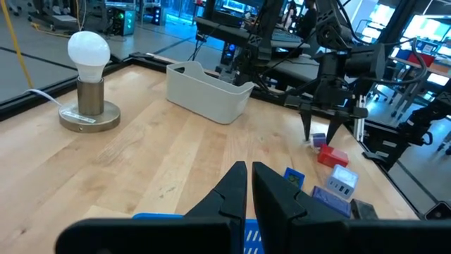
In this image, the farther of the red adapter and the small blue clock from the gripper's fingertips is the red adapter.
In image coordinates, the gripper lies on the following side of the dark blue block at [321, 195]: left.
